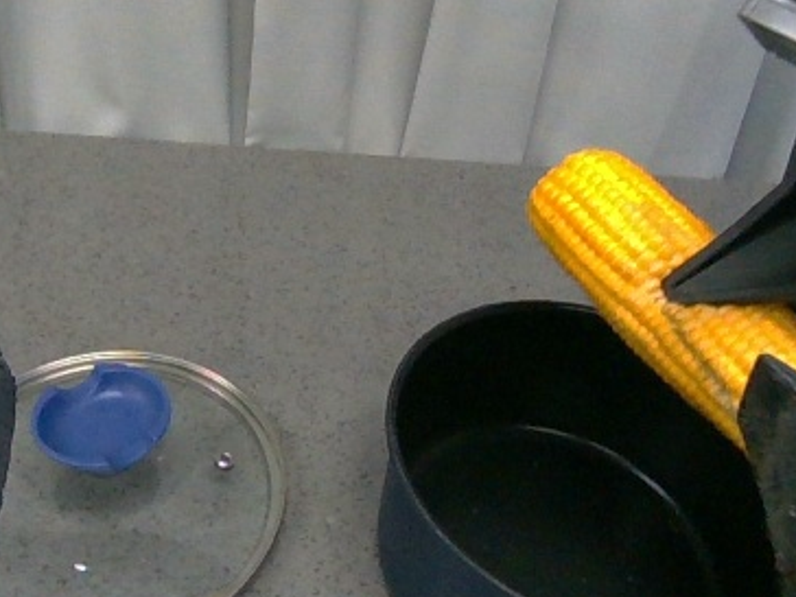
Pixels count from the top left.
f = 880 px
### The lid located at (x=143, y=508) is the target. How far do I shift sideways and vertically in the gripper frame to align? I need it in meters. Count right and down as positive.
(-0.08, 0.26)

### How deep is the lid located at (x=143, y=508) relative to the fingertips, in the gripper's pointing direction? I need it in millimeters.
211

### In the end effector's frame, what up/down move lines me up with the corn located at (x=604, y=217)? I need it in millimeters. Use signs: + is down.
94

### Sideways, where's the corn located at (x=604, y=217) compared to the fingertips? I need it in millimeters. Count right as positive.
108

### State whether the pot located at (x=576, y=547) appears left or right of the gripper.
right

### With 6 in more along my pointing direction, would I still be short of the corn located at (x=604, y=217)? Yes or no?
Yes.

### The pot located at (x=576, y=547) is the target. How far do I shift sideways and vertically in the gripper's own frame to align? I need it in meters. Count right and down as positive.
(0.12, 0.27)

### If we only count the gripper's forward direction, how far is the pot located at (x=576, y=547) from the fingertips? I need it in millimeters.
196

